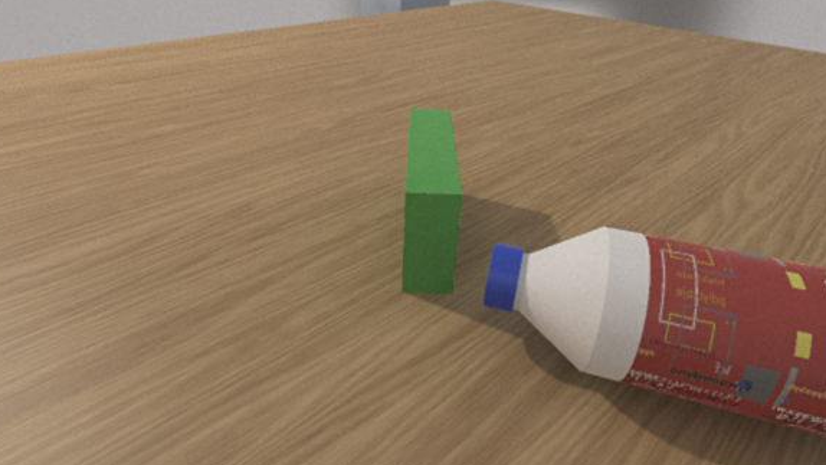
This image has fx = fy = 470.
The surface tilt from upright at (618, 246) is 83°.
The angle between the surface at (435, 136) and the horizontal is 0°.
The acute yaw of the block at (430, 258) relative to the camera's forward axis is 1°.
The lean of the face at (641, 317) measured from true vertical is 33°.
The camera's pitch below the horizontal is 35°.
